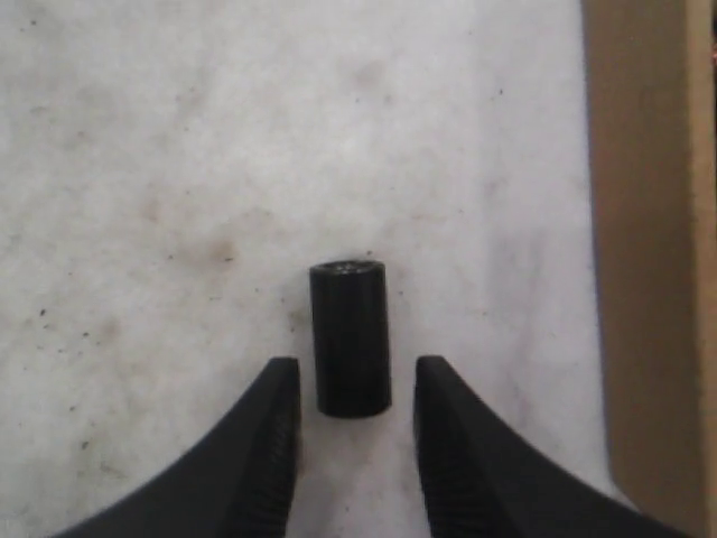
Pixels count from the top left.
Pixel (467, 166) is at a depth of 138 mm.
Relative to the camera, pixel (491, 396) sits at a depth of 144 mm.
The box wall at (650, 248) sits 119 mm from the camera.
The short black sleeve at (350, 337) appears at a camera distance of 123 mm.
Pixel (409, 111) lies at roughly 135 mm from the camera.
